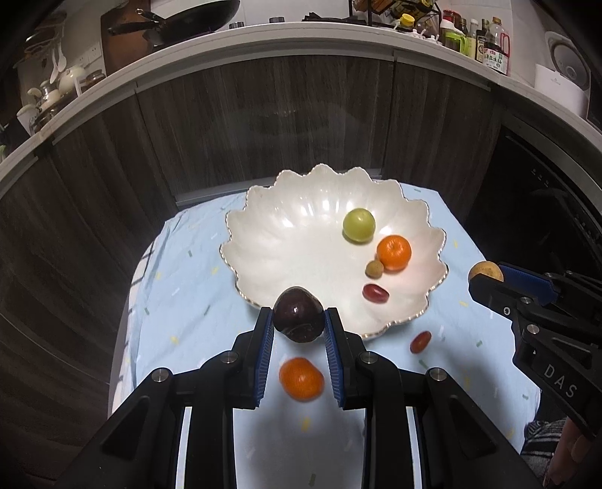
> I need the width of the dark plum seen at [298, 318].
2.8 centimetres
> Find which of the orange mandarin seen at [301, 377] and the small red grape tomato seen at [420, 341] lies farther from the camera.
the small red grape tomato
> Which one is more in the foreground, the big scalloped white bowl seen at [286, 210] or the table seen at [180, 301]?
the table
